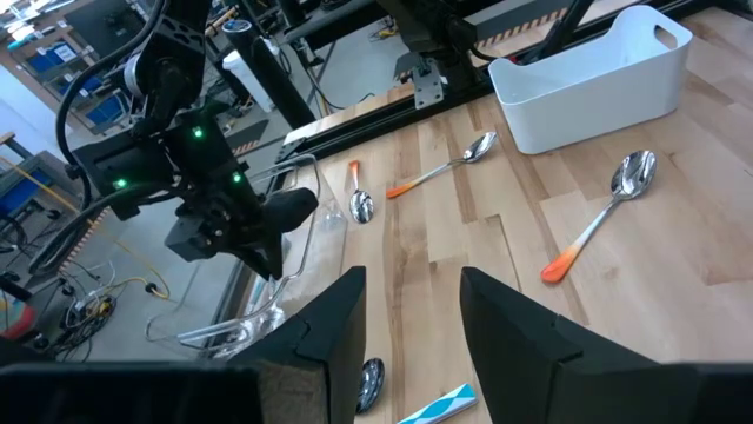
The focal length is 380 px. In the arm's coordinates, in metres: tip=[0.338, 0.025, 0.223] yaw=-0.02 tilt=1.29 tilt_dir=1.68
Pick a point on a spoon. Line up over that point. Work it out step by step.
Spoon: at (633, 176)
Where the gripper would land: below the picture
Offset right in the picture: about 0.169 m
Offset up in the picture: about 0.241 m
Picture right, in the arm's axes = (cos(yaw), sin(yaw)) = (cos(-0.02), sin(-0.02)) = (1.000, -0.020)
Picture up, in the arm's axes = (-sin(yaw), cos(yaw)) = (0.020, 1.000)
Move = offset right * picture right + offset up * picture up = 0.169 * (1.000, -0.020) + 0.241 * (0.020, 1.000) = (0.174, 0.238) m
New position = tip + move = (0.338, 0.025) + (0.174, 0.238) = (0.512, 0.263) m
Length of the move = sqrt(0.174^2 + 0.238^2) = 0.295 m
Lined up before moving (within 0.02 m)? 0.295 >= 0.02, so no
